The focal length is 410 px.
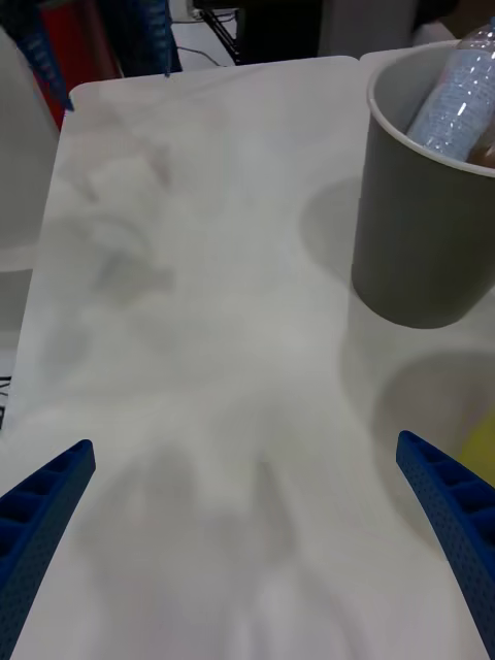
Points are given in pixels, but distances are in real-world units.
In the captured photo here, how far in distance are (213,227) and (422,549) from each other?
0.459 meters

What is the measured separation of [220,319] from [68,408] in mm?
198

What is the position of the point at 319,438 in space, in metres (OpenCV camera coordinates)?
(0.077, 0.108, 0.413)

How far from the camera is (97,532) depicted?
14.56 inches

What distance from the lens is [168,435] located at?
420 millimetres

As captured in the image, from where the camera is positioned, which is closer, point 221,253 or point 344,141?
point 221,253

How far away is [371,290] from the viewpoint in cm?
47.0

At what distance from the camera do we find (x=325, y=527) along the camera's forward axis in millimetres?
368

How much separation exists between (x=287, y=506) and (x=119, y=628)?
172 millimetres

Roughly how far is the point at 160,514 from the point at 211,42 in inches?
119.33

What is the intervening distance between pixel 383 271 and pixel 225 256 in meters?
0.215

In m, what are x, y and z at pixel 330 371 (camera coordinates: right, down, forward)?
(0.097, 0.043, 0.452)

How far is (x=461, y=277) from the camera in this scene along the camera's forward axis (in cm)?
38.6

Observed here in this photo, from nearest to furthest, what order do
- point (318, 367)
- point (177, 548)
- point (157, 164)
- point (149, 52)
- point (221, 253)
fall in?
point (177, 548), point (318, 367), point (221, 253), point (157, 164), point (149, 52)

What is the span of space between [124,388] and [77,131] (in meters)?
0.535

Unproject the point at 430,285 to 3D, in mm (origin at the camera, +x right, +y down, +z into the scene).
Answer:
(188, -48, 405)

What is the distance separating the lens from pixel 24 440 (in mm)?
416

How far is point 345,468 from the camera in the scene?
1.296 ft

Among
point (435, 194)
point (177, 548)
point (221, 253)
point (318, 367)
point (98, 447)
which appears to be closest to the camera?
point (435, 194)

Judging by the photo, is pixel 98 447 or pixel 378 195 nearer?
pixel 378 195

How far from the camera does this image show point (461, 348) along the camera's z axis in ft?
1.514

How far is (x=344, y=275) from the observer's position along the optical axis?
1.719ft

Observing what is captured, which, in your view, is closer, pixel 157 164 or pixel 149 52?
pixel 157 164
